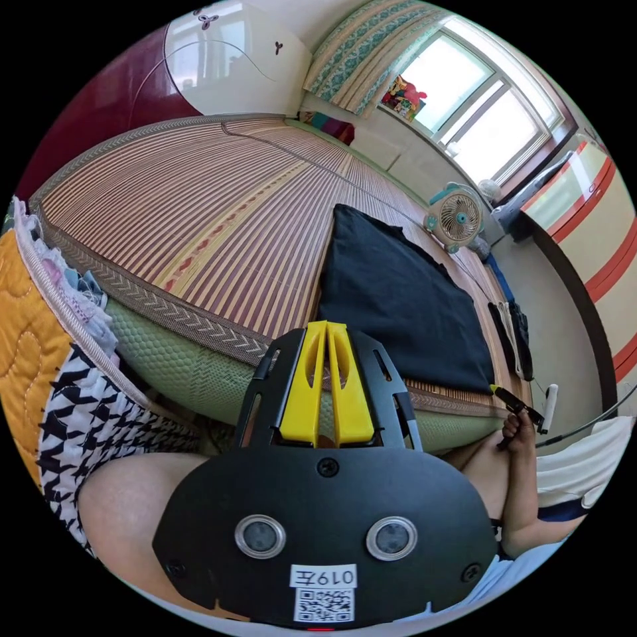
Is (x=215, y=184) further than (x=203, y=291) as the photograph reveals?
Yes

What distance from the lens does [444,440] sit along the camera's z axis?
14.77 inches

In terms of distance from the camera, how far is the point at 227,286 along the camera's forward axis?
0.749ft

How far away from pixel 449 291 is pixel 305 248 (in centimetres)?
54.0

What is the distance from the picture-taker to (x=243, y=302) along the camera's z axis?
0.232 meters

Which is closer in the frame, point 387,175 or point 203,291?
point 203,291

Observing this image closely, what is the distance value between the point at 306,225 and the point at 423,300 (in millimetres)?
334

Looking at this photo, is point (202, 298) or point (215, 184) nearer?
point (202, 298)

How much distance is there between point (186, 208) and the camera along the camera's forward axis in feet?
0.799

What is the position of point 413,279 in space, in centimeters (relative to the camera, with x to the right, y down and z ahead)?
(24.6, -11.9, 45.4)

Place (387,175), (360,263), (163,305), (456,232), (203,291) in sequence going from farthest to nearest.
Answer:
(387,175)
(456,232)
(360,263)
(203,291)
(163,305)

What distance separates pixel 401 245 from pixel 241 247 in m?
0.461

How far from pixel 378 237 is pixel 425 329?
266mm

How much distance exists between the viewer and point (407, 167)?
137.3cm

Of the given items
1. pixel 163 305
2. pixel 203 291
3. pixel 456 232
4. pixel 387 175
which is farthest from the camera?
pixel 387 175

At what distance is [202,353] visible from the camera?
18.9 cm

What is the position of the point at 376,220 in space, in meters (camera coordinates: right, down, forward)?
(0.161, -0.299, 0.482)

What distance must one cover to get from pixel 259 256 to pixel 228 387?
0.197 metres

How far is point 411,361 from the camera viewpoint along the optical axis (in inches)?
13.08

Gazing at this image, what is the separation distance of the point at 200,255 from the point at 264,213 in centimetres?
17.3

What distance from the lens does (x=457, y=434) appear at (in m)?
0.386

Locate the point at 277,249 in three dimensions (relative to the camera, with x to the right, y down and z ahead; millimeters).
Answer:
(-75, -126, 299)

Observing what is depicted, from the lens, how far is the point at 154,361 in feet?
0.541
